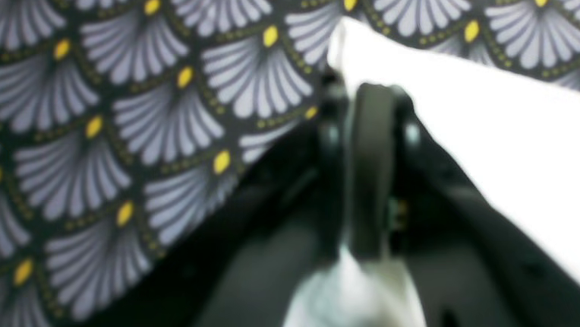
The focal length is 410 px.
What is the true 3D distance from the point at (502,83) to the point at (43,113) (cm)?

~13.3 cm

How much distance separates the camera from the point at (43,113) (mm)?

~130 mm

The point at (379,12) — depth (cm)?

~12.4 cm

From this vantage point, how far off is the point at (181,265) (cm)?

~6.6 cm

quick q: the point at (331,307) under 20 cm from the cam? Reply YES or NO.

YES

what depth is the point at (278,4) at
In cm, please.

~12.8 cm

